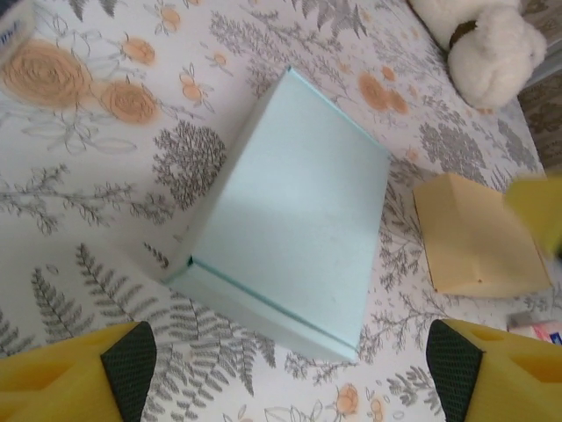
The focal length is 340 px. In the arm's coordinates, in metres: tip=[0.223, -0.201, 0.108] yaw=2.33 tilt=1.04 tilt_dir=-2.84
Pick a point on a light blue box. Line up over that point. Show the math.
Light blue box: at (277, 248)
Where the gripper would land: (170, 351)
Offset right in the image ≈ 0.033 m
Offset up in the image ≈ 0.047 m
Image right, in the arm's axes = (cos(yaw), sin(yaw)) = (cos(2.33), sin(2.33)) = (-0.688, 0.725)
Image up, in the arm's axes = (-sin(yaw), cos(yaw)) = (-0.725, -0.688)
Move = offset right · image right + offset up · image up = 0.033 · (-0.688, 0.725) + 0.047 · (-0.725, -0.688) = (-0.057, -0.008) m
New position = tip + move = (0.223, -0.201) + (-0.057, -0.008) = (0.166, -0.209) m
Length of the move = √((-0.057)² + (-0.008)²) = 0.058 m
Lined up before the move (within 0.02 m)? 0.058 ≥ 0.02, so no
